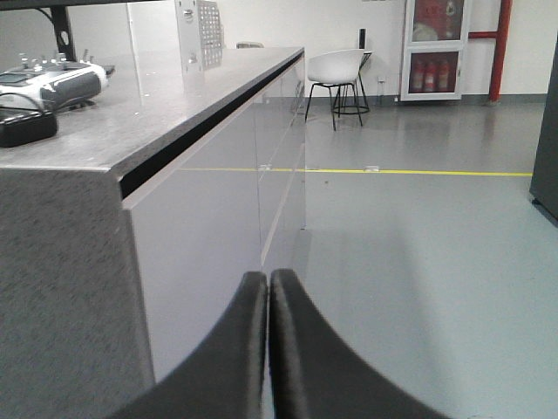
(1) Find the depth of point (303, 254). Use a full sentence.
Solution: From the viewpoint of this photo, point (303, 254) is 203.9cm away.
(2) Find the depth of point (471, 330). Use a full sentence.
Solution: From the viewpoint of this photo, point (471, 330) is 150.3cm away.
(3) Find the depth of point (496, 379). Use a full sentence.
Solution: From the viewpoint of this photo, point (496, 379) is 129.3cm away.
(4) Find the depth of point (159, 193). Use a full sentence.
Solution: From the viewpoint of this photo, point (159, 193) is 50.7cm away.
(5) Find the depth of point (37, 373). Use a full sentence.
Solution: From the viewpoint of this photo, point (37, 373) is 51.0cm away.
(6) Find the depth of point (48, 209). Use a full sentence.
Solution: From the viewpoint of this photo, point (48, 209) is 43.3cm away.
